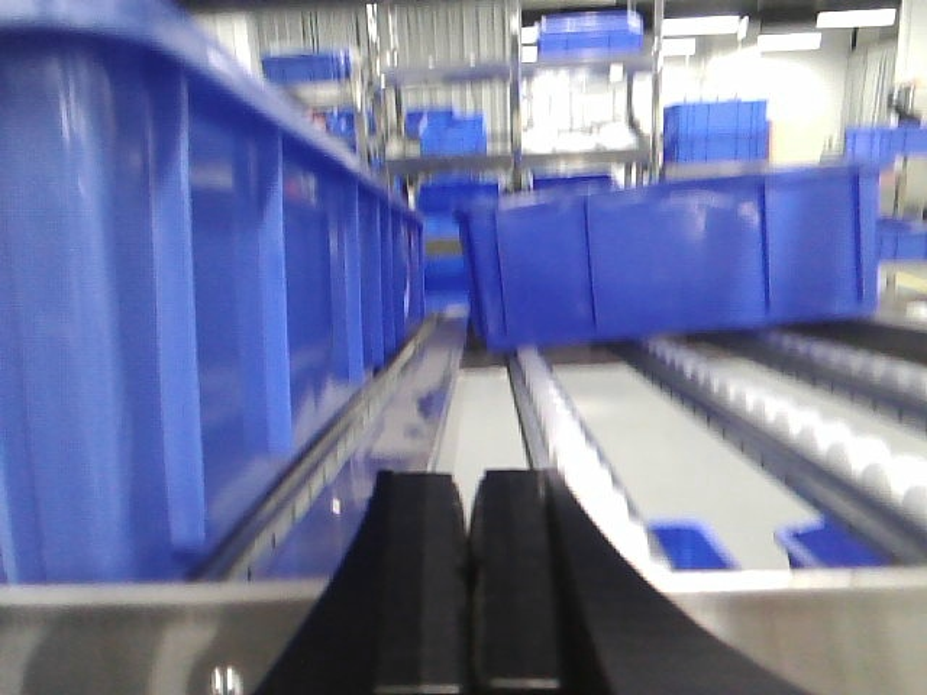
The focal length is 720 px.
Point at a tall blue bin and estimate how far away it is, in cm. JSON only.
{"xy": [174, 288], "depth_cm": 21.6}
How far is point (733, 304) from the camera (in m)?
0.79
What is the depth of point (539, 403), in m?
0.51
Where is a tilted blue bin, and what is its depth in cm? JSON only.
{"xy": [672, 254], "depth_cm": 78.5}
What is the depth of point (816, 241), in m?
0.78
